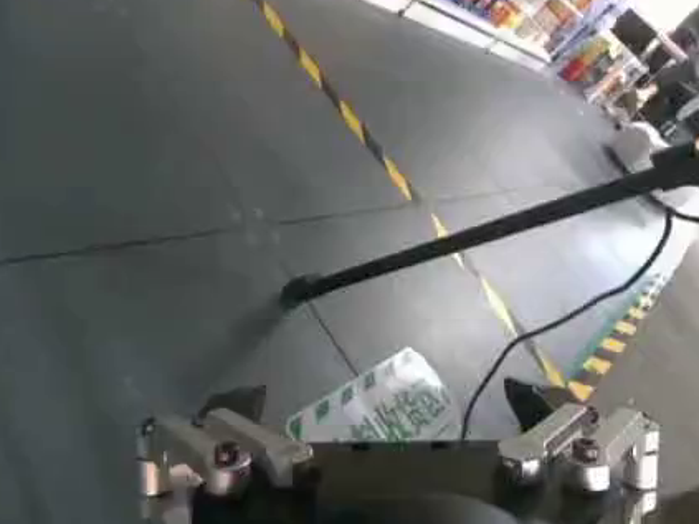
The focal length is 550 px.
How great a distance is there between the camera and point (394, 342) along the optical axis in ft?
2.85

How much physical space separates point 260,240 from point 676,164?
561mm

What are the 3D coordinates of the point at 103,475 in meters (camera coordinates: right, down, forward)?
(-0.218, 0.189, 0.488)

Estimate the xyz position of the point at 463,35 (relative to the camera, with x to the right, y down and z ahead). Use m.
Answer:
(0.614, -1.216, 2.922)

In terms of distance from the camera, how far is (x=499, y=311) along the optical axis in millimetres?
1164

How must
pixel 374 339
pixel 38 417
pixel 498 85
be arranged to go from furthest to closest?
pixel 498 85 → pixel 374 339 → pixel 38 417

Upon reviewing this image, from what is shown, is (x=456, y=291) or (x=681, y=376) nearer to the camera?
(x=456, y=291)

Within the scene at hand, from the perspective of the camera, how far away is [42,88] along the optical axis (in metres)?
0.76

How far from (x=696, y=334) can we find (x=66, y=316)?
2.20 m

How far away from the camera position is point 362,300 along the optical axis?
89.2cm

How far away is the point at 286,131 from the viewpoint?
1.10 m

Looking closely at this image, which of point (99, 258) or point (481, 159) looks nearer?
point (99, 258)

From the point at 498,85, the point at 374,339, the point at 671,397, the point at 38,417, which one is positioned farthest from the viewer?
the point at 498,85

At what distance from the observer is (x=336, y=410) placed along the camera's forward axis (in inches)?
27.63

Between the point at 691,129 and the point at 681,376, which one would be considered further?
the point at 691,129

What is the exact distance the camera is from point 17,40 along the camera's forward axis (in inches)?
31.05

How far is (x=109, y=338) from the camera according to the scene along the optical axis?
0.58m

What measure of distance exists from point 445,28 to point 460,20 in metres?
0.08

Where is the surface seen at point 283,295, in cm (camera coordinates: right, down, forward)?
(-9.3, 4.7, 78.0)

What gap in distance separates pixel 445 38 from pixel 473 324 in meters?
2.08

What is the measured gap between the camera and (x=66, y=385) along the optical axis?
1.707 feet

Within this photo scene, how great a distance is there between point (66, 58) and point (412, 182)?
0.76 metres

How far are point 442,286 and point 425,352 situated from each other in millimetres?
214
